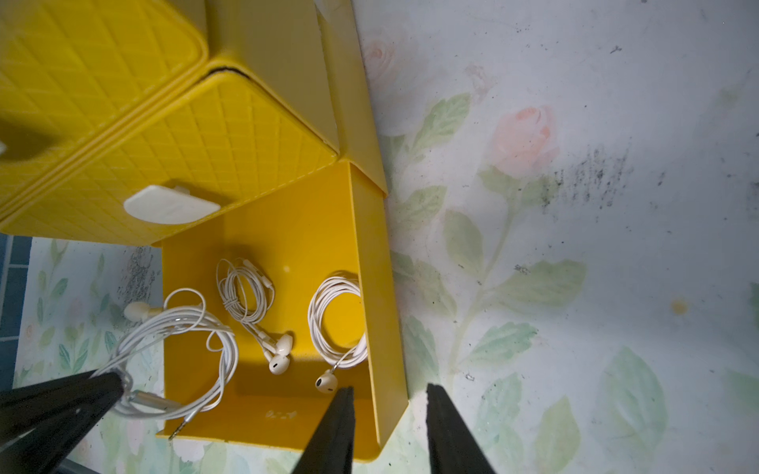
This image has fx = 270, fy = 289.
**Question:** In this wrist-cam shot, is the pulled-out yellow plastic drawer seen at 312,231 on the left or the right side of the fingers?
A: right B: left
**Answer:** B

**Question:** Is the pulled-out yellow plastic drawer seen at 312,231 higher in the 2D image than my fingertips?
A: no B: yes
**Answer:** B

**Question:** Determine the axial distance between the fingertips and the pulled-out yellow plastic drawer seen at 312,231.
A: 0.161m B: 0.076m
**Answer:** A

